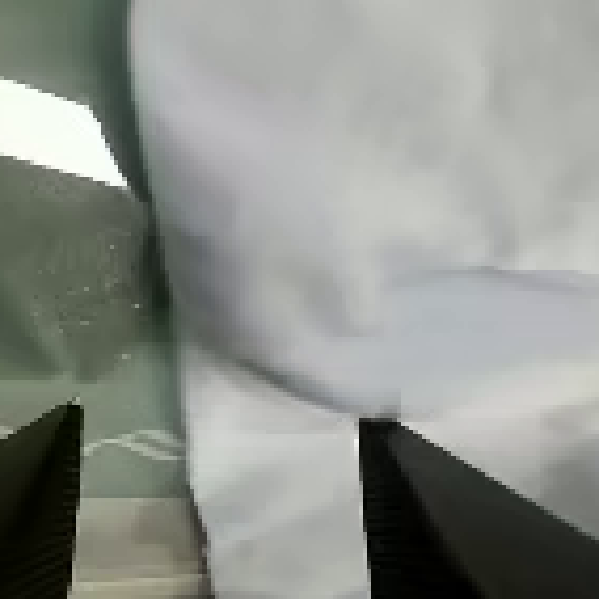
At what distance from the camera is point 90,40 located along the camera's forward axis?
0.397 feet

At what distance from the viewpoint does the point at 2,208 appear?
0.444 ft

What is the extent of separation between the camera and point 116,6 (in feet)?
0.39

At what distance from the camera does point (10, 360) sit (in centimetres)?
15.9

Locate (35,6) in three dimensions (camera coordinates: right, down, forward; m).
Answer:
(-0.030, -0.034, 0.115)

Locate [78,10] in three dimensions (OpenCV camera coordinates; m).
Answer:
(-0.026, -0.034, 0.117)

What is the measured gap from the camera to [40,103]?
12.5 cm

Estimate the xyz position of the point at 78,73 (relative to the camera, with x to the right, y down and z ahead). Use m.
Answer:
(-0.027, -0.028, 0.124)

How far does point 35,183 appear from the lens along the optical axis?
13.4cm

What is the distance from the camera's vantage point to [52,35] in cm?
11.9

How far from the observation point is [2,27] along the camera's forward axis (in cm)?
11.5

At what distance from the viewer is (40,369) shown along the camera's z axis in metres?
0.16
